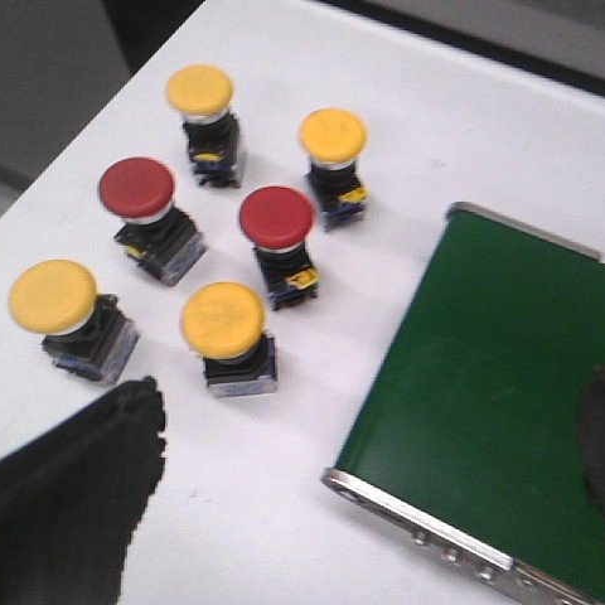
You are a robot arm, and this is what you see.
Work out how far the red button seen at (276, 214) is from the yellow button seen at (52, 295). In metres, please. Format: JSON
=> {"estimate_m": 0.109}
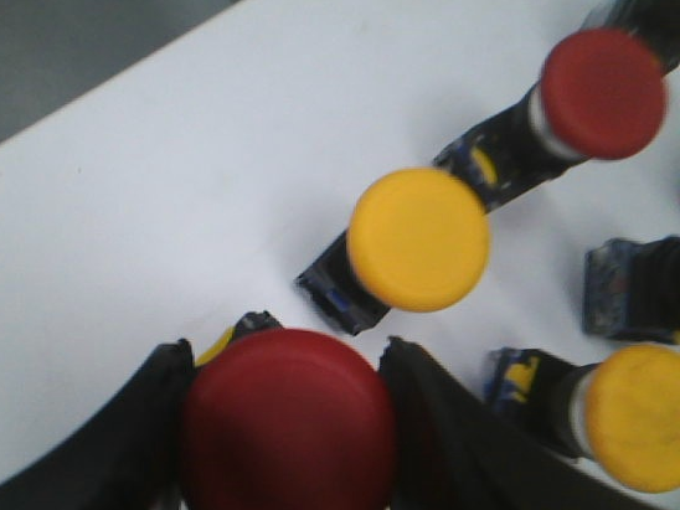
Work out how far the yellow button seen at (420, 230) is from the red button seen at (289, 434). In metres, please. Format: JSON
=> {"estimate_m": 0.074}
